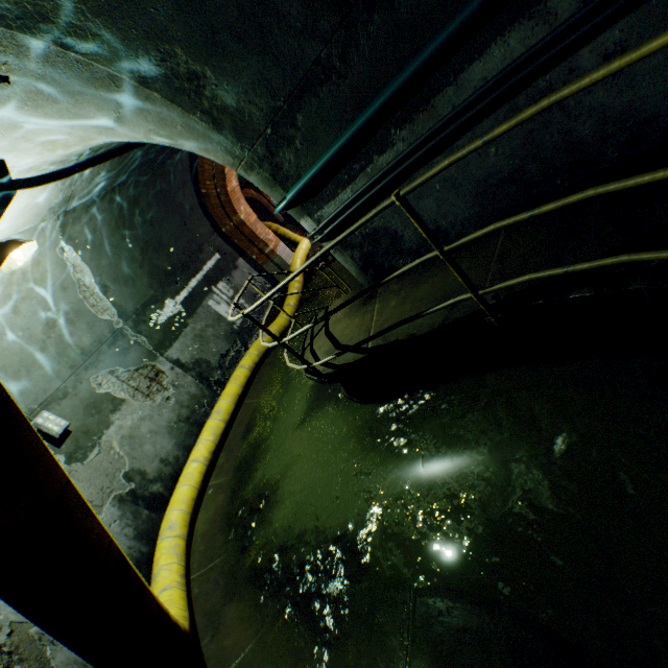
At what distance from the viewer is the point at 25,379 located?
16.0 feet

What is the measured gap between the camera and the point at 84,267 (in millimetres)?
5898

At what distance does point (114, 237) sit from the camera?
644cm

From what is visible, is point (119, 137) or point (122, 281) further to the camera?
point (122, 281)

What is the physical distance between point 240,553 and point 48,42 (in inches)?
214

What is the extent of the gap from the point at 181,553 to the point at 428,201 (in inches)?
216

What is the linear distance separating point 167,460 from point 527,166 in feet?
22.2

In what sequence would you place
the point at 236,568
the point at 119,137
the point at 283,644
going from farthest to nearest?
1. the point at 236,568
2. the point at 119,137
3. the point at 283,644

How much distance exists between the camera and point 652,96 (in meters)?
2.31

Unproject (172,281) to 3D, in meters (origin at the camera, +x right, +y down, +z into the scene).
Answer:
(-3.78, -1.24, 7.84)

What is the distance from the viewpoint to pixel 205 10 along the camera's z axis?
255cm

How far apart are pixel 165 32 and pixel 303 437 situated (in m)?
5.01

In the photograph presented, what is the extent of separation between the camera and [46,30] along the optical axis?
7.63ft

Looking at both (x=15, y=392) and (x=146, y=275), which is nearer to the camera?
(x=15, y=392)

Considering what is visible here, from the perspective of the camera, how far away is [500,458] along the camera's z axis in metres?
2.91

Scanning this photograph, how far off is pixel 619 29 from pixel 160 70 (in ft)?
11.1

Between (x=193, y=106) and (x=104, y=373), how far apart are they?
16.0 feet

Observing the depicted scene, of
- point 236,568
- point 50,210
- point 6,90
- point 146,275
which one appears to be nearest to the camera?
point 6,90

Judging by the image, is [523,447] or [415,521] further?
[415,521]

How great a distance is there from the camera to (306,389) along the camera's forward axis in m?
6.49

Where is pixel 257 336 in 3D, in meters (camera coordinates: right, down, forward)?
(-2.07, 0.07, 9.01)

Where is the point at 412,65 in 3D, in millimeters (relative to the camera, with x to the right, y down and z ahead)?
(626, -2136, 2654)

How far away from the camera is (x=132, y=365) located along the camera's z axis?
21.1ft
